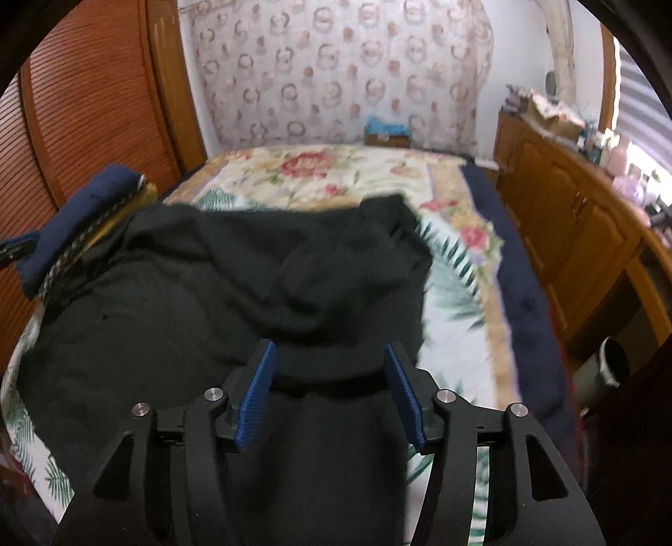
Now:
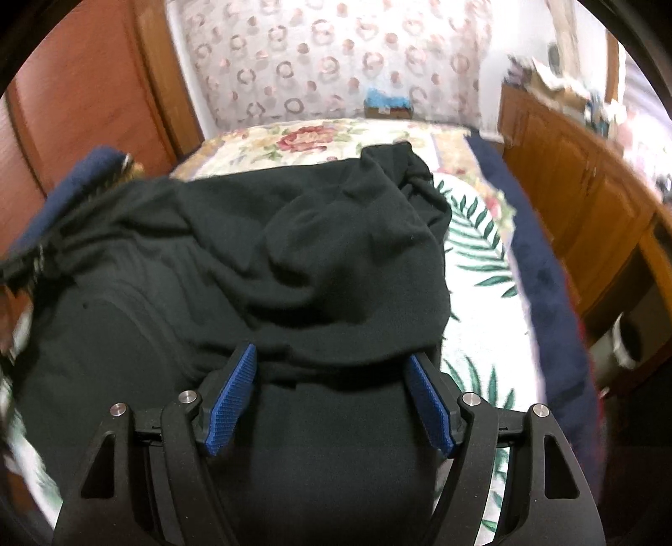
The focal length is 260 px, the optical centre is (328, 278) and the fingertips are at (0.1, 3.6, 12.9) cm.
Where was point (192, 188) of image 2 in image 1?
[211, 221]
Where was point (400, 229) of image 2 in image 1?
[389, 274]
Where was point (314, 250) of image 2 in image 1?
[321, 289]
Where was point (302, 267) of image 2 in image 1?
[311, 302]
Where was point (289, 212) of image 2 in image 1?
[300, 255]
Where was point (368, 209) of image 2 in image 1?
[364, 256]
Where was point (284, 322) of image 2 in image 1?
[295, 343]
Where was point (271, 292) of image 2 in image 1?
[286, 321]
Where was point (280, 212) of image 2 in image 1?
[292, 253]
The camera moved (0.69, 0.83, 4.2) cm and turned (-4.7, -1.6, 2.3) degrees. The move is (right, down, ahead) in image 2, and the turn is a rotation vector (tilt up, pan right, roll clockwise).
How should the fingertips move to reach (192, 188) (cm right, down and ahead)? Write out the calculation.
Match in image 1: (211, 221)
Lens distortion: too large to triangulate
Estimated depth ≈ 21.6 cm
Right of the camera ≈ -13.2 cm
Down from the camera ≈ -8.8 cm
Offset = (right, down, depth) - fingertips = (-13.2, -8.8, 21.6) - (0.1, 3.6, 12.9) = (-13.3, -12.4, 8.7) cm
Is that point where the fingertips would close? no
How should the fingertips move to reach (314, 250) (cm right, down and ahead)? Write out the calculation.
Match in image 1: (321, 289)
Lens distortion: small
With the camera's turn undone = (321, 289) rotated by (4.7, 1.6, -2.3) degrees = (328, 268)
Disparity in y = 268 - 250 = 18 px
Pixels from centre = 268 - 278 = -10 px
Depth = (focal length × move down - pixels from centre × move ahead) / disparity = (260 × 0.83 - (-10) × 4.2) / 18 = (215.8 - (-42)) / 18 = 257.8 / 18 = 14.3 cm
Right of the camera = (x - centre x) × depth / focal length = (314 - 328) × 14.3 / 260 = -0.8 cm
Down from the camera = (y - centre y) × depth / focal length = (250 - 278) × 14.3 / 260 = -1.5 cm
Offset = (right, down, depth) - fingertips = (-0.8, -1.5, 14.3) - (0.1, 3.6, 12.9) = (-0.9, -5.1, 1.4) cm
Is that point where the fingertips would close? no
